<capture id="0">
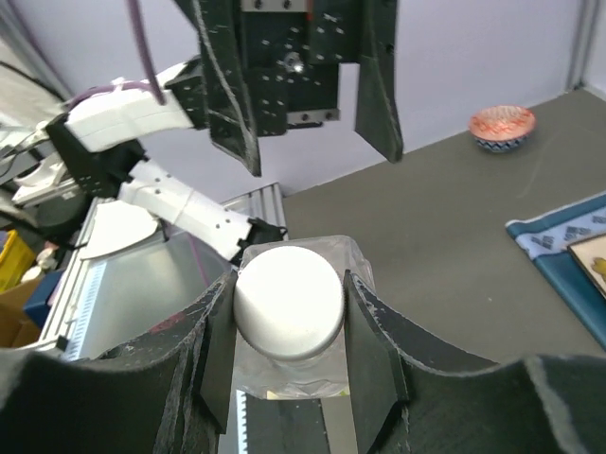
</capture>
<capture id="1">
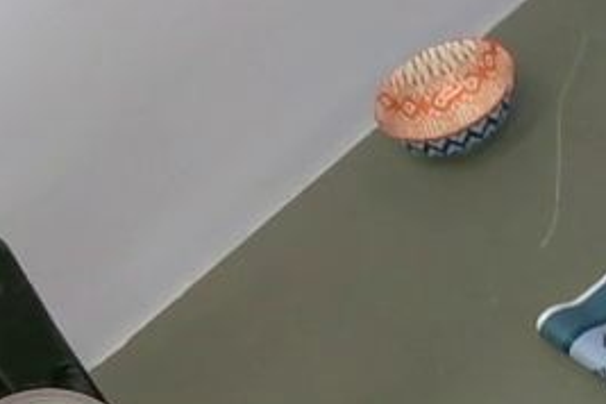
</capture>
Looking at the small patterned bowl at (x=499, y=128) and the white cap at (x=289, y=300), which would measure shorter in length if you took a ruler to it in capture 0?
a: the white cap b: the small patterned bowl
a
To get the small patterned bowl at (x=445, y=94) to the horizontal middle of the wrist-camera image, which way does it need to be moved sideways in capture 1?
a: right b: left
b
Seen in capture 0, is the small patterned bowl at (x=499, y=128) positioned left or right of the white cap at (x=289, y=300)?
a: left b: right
b
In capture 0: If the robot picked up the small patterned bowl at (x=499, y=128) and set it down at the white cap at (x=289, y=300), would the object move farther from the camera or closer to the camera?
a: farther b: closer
b
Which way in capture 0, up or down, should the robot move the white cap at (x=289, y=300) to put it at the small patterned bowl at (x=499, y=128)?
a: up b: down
a
